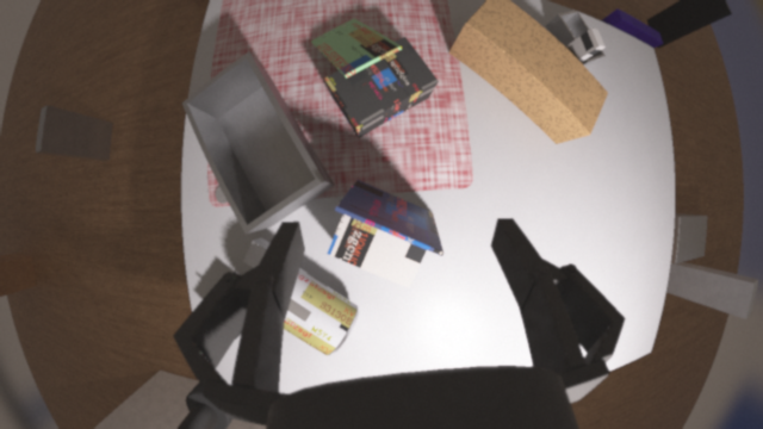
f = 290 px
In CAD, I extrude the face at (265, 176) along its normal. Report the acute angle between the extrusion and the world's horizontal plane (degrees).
90 degrees
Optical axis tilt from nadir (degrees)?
4 degrees
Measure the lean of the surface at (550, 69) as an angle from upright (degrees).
90 degrees
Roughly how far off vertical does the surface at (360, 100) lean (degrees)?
90 degrees
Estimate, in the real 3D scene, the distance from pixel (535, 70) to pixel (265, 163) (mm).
355 mm
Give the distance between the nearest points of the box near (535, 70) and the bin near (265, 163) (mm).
229 mm
